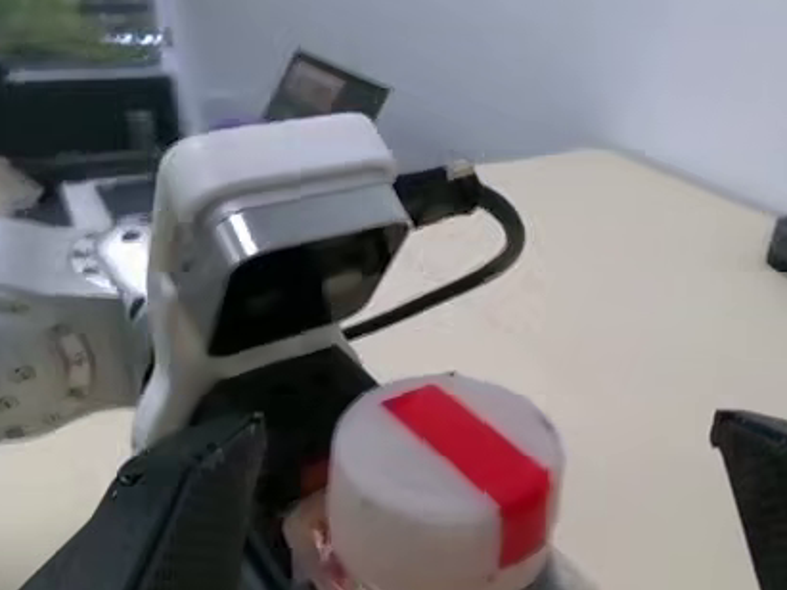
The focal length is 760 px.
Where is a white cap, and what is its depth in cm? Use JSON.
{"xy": [447, 464], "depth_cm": 12.1}
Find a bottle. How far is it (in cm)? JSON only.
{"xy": [426, 550], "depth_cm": 11.6}
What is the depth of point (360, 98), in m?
1.11
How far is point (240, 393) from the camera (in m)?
0.18
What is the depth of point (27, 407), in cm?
23.3
